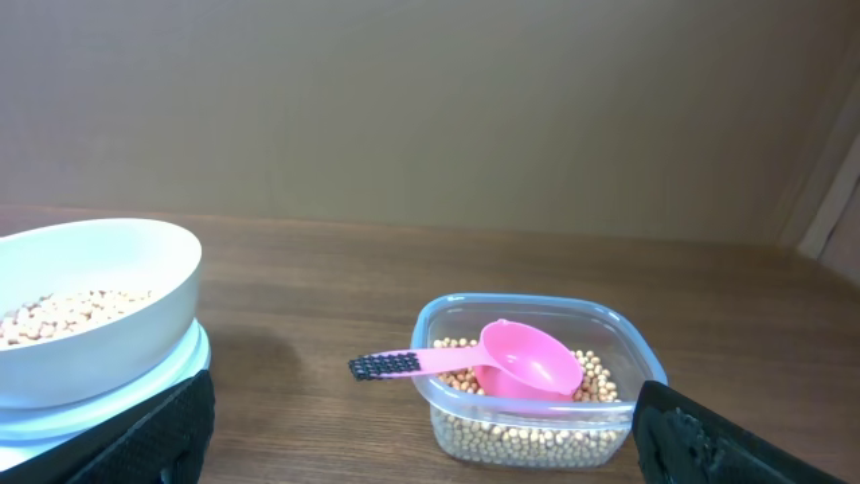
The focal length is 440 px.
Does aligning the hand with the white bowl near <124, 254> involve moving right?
no

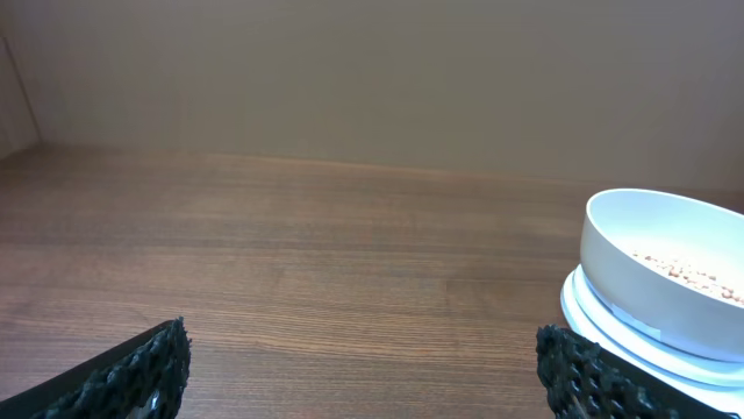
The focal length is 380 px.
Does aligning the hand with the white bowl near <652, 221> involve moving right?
yes

